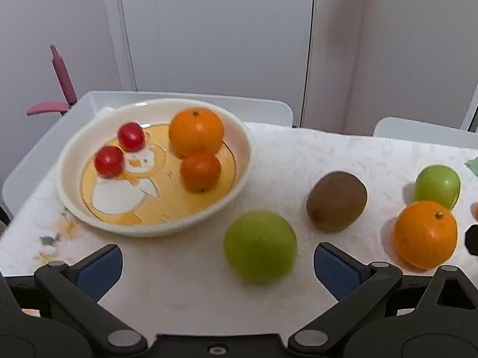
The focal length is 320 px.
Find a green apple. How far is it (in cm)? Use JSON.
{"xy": [261, 242], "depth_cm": 21.0}
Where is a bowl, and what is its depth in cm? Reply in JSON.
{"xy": [155, 112], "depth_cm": 37.5}
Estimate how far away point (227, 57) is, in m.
1.209
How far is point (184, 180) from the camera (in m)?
0.289
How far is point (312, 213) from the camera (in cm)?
25.7
